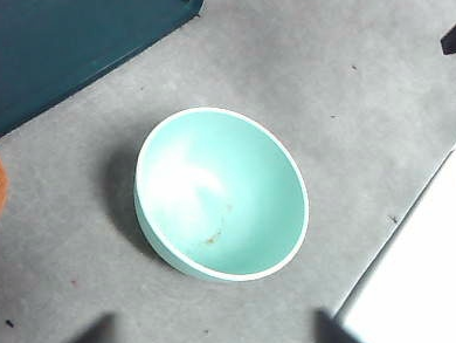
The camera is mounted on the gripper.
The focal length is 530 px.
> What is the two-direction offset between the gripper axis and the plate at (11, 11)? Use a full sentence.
The sideways and vertical offset from the gripper's axis to the plate at (11, 11) is 15.1 cm to the left and 6.2 cm up.
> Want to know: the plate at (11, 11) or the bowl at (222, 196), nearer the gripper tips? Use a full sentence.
Between the bowl and the plate, the end-of-arm tool is nearest to the bowl.
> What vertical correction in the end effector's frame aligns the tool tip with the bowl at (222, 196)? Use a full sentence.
The TCP, moving up or down in the end effector's frame to center on the bowl at (222, 196), needs to go 7.0 cm down.
